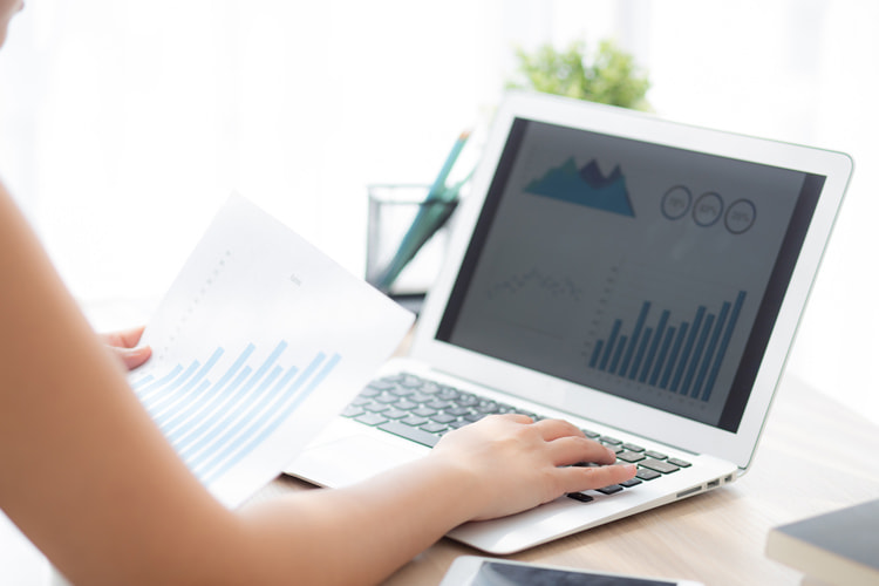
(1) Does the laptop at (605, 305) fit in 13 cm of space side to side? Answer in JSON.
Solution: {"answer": false}
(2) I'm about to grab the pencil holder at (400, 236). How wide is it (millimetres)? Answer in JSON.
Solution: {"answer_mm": 76}
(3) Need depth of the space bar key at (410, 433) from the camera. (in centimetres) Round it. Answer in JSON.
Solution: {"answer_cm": 91}
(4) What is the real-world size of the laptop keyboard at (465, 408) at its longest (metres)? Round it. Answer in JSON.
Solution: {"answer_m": 0.25}
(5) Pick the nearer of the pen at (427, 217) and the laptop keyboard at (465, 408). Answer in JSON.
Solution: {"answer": "laptop keyboard"}
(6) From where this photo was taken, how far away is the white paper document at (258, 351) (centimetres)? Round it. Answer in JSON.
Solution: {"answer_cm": 81}
